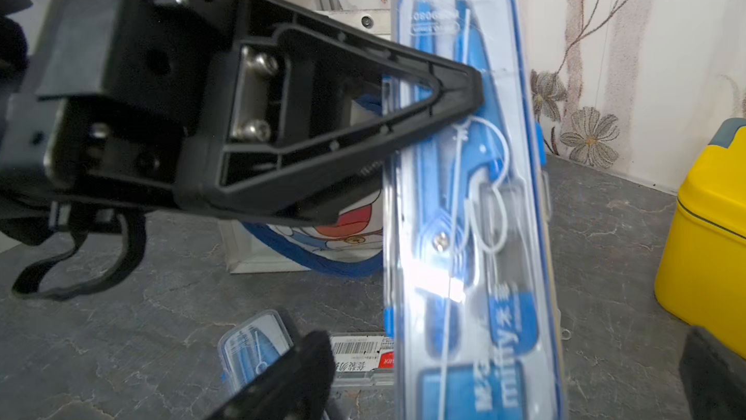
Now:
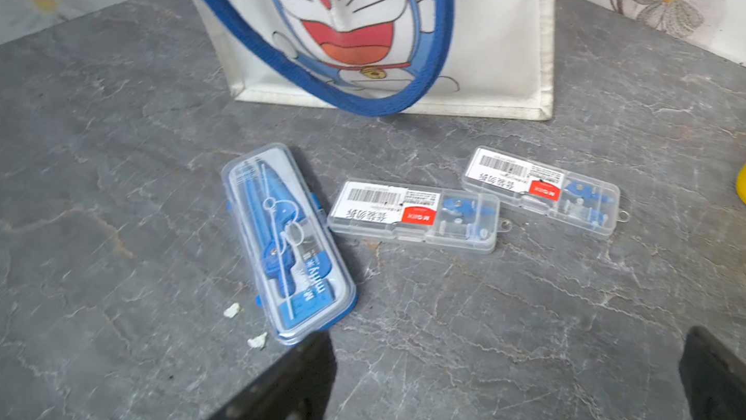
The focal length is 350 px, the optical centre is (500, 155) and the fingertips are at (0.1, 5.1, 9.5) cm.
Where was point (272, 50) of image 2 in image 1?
[275, 236]
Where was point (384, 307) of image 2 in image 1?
out of view
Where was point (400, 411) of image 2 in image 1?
out of view
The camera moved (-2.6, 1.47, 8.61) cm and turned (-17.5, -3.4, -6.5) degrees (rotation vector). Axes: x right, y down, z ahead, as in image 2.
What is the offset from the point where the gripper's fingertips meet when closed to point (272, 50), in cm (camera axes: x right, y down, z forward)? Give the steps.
Match in image 1: (275, 236)
Lens distortion: small, but non-square pixels can throw off triangulation
Depth ≈ 24.6 cm
Right of the camera ≈ -16.1 cm
Down from the camera ≈ -6.9 cm
From the fingertips = (right, down, depth) - fingertips = (-16.1, -6.9, 24.6) - (0.1, 5.1, 9.5) = (-16.2, -12.0, 15.1) cm
Between the fingers? no
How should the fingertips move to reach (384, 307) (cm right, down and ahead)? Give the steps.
Match in image 1: out of view, so can't triangulate
Depth ≈ 24.0 cm
Right of the camera ≈ -8.0 cm
Down from the camera ≈ 9.8 cm
From the fingertips = (right, down, depth) - fingertips = (-8.0, 9.8, 24.0) - (0.1, 5.1, 9.5) = (-8.1, 4.7, 14.5) cm
Between the fingers? no
